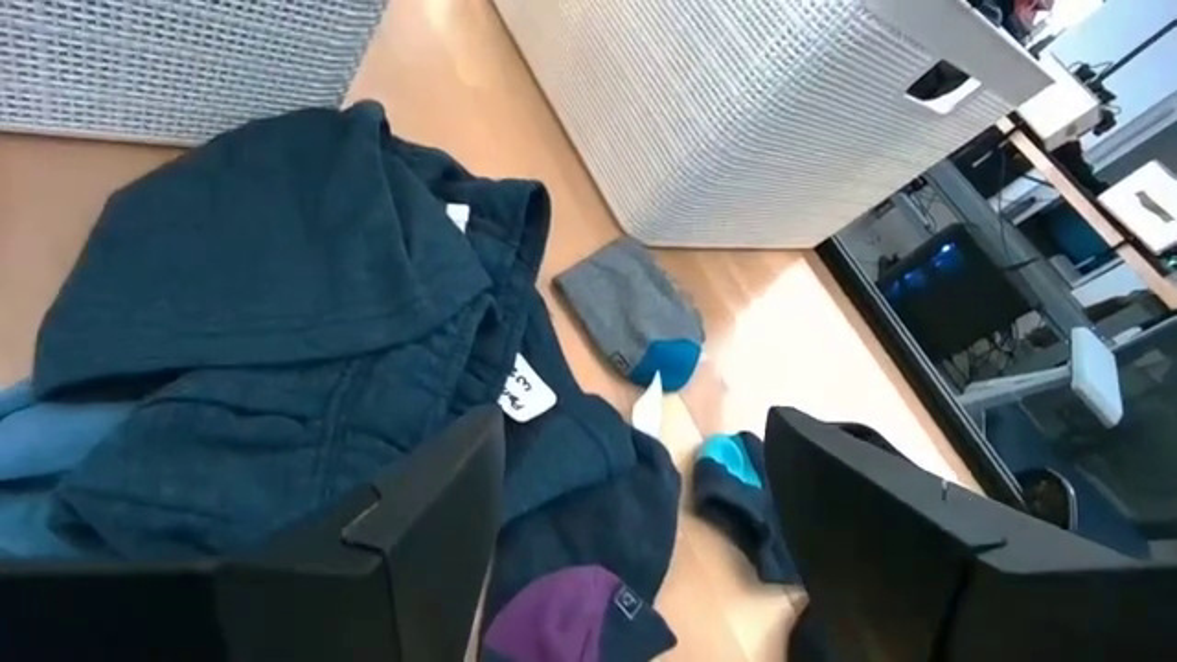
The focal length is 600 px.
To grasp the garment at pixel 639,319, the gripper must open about 0.099 metres.
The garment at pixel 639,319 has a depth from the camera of 0.366 metres.
